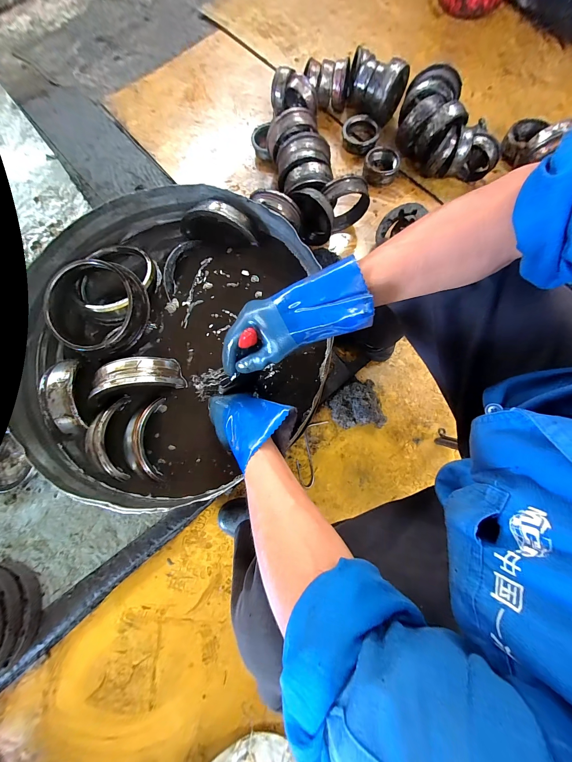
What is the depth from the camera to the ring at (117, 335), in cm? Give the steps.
Edge pixels: (42, 307), (150, 307)
Real span across the line of sight: about 19.7 cm
Span in pixels = 150 - 42 = 108 px
Focal length: about 270 px
Depth = focal length * real span / span in pixels = 270 * 19.7 / 108 = 49.2 cm
